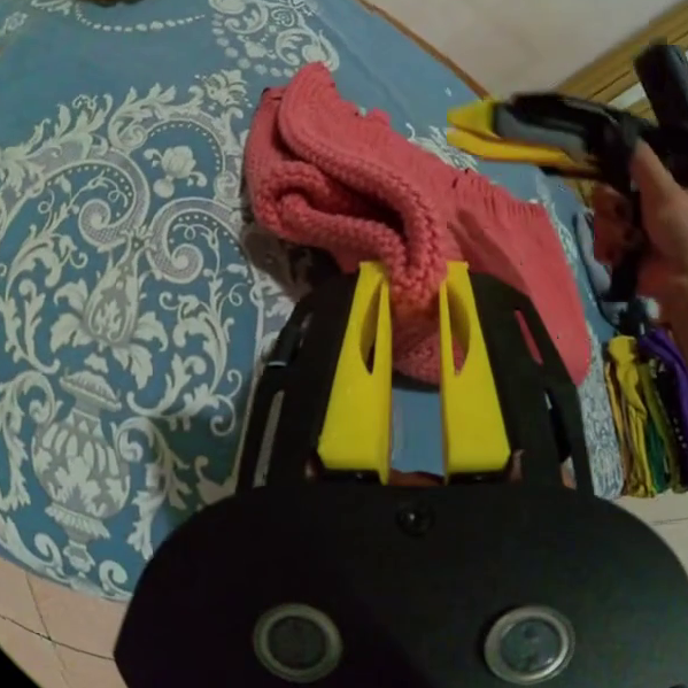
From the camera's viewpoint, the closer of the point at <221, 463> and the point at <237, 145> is the point at <221, 463>.
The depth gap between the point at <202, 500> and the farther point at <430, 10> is 146 cm.
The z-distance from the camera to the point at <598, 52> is 159 cm.
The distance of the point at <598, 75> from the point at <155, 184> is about 385 cm.
